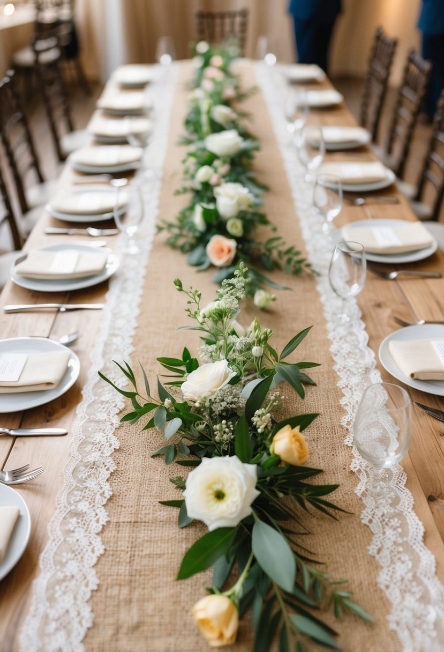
- depth of the cream linen napkin seen at <61, 264> relative to the floral garland seen at <243, 477>, how much more
Round it. Say it as you would aloud.
- sixty-five centimetres
- I want to know how far the silver knife seen at <55, 305> is from the camera. Round it. Say it as you would aloud.
- one hundred ninety-two centimetres
- Determine the distance from the wine glass seen at <383, 427> to the cream linen napkin seen at <61, 264>. Round it. Say it as you would aloud.
- eighty-seven centimetres
- hey which is further back, the folded beige napkin seen at <389, 237> or pixel <78, 516>
- the folded beige napkin seen at <389, 237>
- Could you work out the distance between the folded beige napkin seen at <389, 237> and the silver knife seen at <55, 305>? Round it. Say it as you would aloud.
- eighty centimetres
